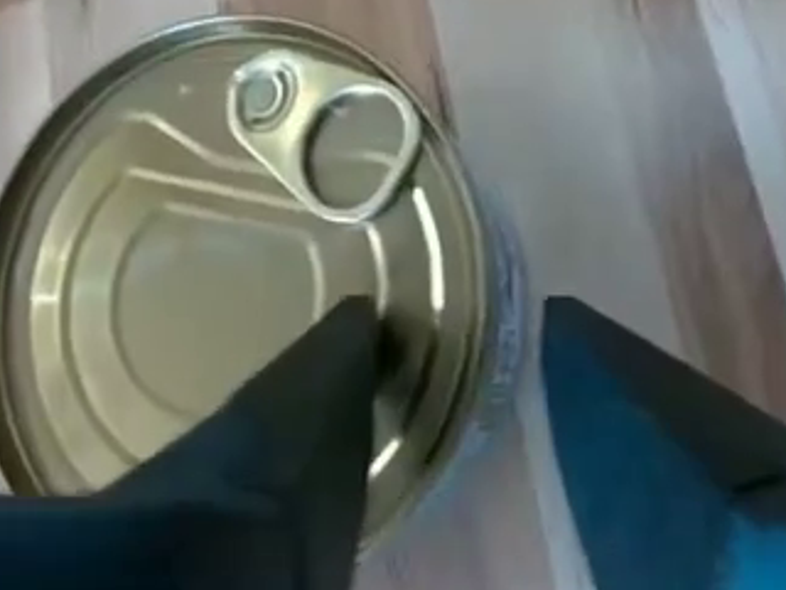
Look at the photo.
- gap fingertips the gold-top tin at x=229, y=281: 0.03 m
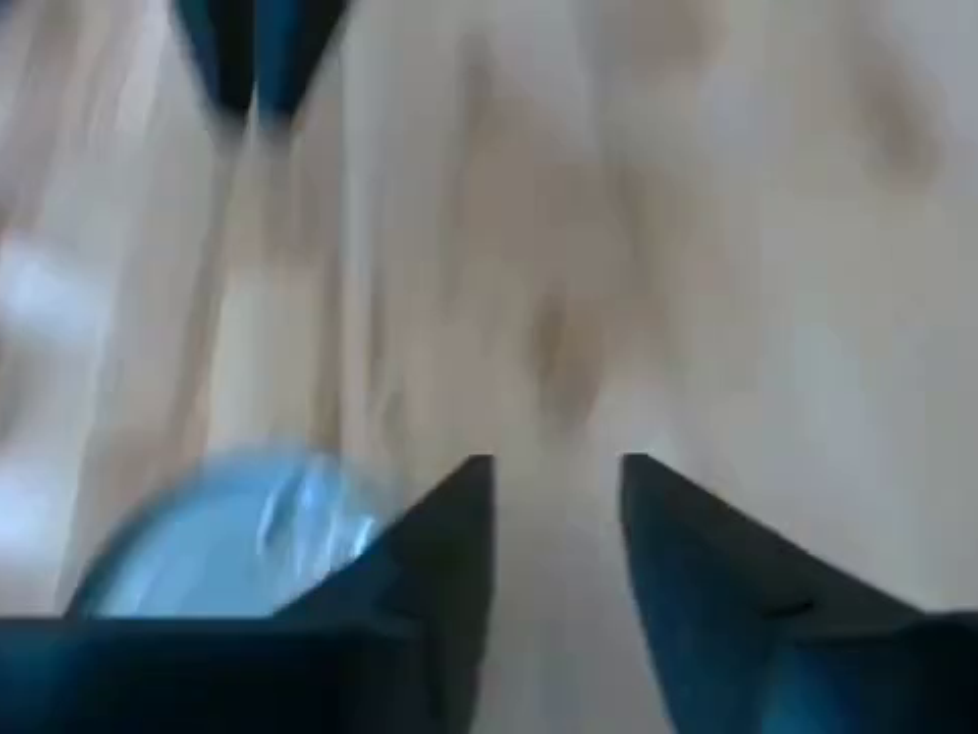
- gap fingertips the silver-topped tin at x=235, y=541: 0.08 m
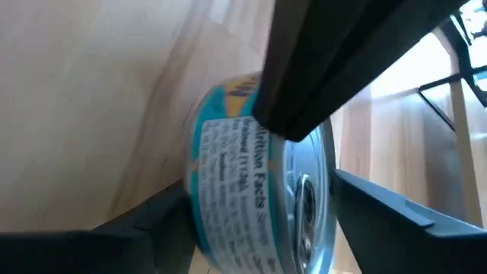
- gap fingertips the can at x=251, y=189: 0.04 m
